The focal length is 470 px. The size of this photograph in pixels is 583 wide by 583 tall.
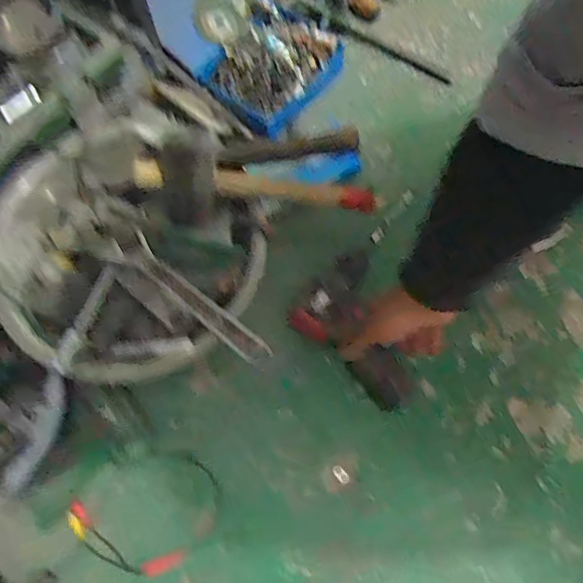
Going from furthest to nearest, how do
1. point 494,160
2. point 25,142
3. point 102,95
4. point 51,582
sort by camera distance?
point 102,95
point 25,142
point 51,582
point 494,160

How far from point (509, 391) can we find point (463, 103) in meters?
0.509

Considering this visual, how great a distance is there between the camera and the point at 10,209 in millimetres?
637

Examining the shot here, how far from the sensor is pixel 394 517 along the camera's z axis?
1.974 ft

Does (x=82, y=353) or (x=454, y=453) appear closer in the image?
(x=82, y=353)

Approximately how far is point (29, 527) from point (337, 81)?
30.77 inches

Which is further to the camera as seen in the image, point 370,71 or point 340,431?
point 370,71

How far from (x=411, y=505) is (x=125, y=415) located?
1.263 ft

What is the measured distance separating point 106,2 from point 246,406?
2.480 ft

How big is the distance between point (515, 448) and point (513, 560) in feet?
0.440

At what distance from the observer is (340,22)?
822 millimetres

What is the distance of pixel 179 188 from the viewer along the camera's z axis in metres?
0.633

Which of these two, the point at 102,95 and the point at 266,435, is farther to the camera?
the point at 102,95

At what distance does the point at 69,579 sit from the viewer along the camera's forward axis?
565mm

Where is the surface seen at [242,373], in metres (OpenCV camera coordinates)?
(-0.065, 0.110, 0.628)

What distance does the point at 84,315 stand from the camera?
57.3 cm

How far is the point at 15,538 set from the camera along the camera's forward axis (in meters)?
0.559

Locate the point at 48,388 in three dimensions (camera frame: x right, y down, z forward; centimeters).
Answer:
(-31.0, 12.4, 60.4)

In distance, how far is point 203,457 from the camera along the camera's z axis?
0.621 metres

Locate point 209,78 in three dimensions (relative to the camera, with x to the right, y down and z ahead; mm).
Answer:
(-131, -342, 755)

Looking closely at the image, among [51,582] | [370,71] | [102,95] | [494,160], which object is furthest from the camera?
[370,71]

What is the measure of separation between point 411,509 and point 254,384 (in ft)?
0.851

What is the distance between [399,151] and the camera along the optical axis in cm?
78.2
